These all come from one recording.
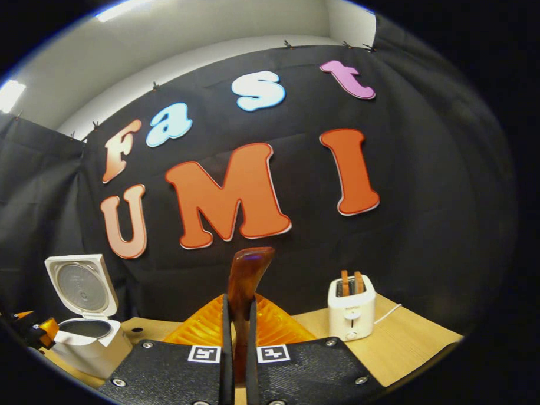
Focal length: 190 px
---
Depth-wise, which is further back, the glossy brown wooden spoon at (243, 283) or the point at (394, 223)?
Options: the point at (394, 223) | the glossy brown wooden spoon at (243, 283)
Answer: the point at (394, 223)
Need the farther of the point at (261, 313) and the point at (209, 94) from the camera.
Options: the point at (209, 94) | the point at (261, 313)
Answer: the point at (209, 94)
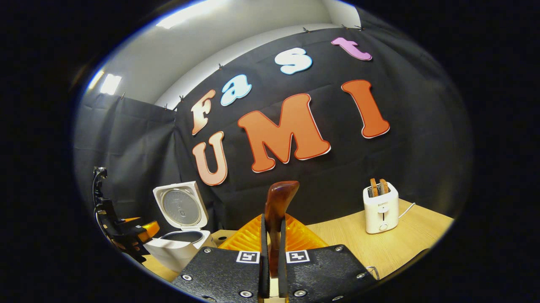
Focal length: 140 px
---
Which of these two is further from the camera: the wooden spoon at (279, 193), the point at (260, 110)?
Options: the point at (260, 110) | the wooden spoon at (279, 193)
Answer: the point at (260, 110)
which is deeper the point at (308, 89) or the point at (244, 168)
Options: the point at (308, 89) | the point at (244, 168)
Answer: the point at (244, 168)
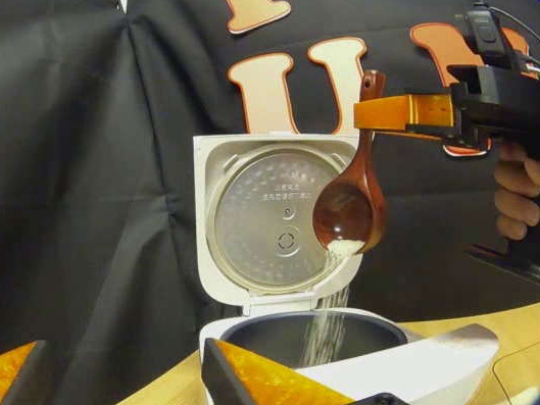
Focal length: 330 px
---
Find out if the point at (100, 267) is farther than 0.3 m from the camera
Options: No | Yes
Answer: Yes
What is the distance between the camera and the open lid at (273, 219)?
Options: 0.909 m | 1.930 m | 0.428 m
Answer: 0.428 m
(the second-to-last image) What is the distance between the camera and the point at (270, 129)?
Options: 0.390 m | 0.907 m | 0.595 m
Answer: 0.595 m
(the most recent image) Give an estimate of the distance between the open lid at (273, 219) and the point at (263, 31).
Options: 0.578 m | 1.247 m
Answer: 0.578 m
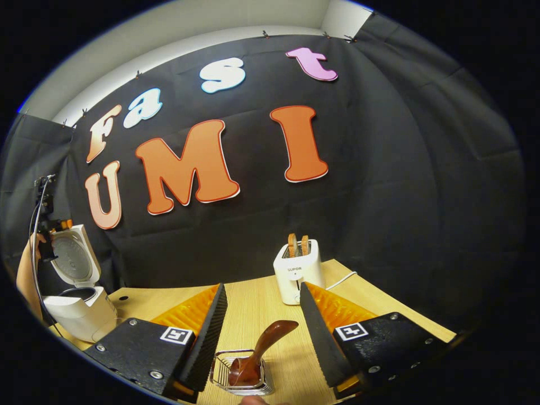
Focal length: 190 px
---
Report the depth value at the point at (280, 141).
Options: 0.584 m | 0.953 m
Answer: 0.584 m
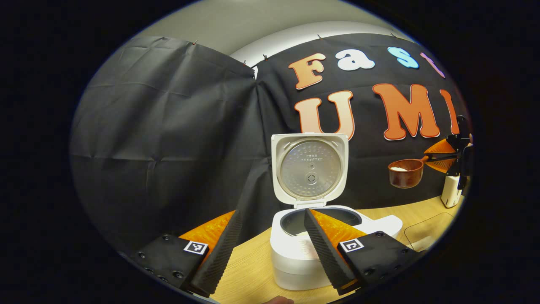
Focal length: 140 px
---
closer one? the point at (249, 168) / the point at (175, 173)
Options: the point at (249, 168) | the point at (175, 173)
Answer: the point at (175, 173)
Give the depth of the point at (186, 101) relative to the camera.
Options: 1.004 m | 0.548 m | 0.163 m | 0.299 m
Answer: 0.548 m
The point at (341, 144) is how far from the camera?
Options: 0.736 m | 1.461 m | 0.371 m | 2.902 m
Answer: 0.371 m
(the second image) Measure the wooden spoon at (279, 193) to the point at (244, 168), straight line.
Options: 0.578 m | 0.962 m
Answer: 0.578 m
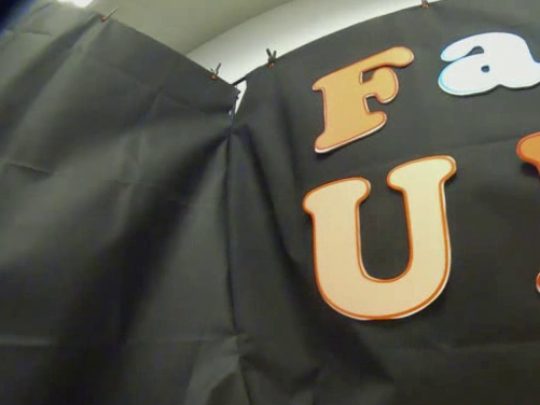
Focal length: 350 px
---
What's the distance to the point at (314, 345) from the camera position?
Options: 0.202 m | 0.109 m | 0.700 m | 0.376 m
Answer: 0.700 m
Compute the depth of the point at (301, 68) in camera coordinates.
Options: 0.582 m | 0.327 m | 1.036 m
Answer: 1.036 m
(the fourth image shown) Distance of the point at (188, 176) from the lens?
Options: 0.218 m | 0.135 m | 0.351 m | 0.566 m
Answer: 0.566 m
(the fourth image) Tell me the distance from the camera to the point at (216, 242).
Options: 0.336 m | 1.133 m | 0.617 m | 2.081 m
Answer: 0.617 m
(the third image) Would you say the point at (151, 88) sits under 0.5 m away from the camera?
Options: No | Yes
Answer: No
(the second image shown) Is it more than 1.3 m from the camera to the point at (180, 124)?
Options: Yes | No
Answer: No
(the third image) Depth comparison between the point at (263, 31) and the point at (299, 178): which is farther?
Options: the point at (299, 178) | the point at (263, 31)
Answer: the point at (263, 31)
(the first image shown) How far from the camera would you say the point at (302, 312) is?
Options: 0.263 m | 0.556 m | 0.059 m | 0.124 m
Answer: 0.556 m
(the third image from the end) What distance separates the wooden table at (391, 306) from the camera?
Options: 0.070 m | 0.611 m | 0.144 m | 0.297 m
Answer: 0.297 m
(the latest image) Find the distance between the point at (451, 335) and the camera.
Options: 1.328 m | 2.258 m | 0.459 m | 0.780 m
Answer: 0.459 m
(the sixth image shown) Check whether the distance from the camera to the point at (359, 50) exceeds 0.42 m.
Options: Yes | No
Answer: Yes
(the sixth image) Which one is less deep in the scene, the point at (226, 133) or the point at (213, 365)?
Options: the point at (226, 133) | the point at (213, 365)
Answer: the point at (213, 365)
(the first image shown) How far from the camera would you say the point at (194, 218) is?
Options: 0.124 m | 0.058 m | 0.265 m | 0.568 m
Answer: 0.568 m
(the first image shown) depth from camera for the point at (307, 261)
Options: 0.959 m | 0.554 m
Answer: 0.554 m
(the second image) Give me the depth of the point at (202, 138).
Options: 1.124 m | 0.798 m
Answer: 0.798 m
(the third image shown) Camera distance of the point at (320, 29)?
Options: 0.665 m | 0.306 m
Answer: 0.665 m
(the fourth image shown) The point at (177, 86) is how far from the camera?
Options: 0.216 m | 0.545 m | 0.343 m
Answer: 0.545 m
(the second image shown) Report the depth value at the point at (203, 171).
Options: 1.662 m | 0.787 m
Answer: 0.787 m
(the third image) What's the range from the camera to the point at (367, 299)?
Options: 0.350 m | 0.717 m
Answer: 0.717 m
